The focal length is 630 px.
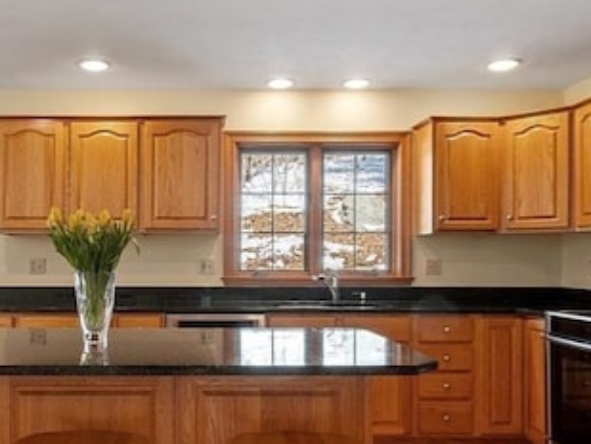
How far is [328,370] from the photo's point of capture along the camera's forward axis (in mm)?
1852

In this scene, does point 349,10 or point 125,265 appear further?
point 125,265

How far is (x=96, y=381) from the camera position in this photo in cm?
199

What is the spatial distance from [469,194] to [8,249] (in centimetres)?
327

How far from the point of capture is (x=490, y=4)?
312cm

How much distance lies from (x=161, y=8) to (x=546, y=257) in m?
3.28

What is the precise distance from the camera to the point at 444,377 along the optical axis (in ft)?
13.4

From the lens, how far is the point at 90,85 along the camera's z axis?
14.3 ft

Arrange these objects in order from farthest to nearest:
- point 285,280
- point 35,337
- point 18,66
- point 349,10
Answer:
1. point 285,280
2. point 18,66
3. point 349,10
4. point 35,337

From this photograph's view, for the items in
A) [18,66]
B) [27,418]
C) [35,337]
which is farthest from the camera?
[18,66]

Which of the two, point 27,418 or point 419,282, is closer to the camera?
point 27,418

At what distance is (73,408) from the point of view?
1992 mm

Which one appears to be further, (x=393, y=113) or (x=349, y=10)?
(x=393, y=113)

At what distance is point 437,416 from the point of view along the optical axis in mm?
4083

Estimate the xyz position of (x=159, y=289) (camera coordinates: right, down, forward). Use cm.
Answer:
(-100, 50, 449)

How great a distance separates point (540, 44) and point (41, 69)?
3023 millimetres

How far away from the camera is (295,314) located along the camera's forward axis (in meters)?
4.04

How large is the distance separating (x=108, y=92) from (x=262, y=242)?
1.57m

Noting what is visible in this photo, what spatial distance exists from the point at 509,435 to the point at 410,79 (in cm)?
241

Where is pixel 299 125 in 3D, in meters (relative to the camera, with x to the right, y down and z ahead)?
(0.01, -0.70, 4.64)

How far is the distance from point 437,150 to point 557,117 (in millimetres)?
738

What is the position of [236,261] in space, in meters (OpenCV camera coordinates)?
(-0.45, 0.29, 4.57)

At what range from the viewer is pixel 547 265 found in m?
4.77
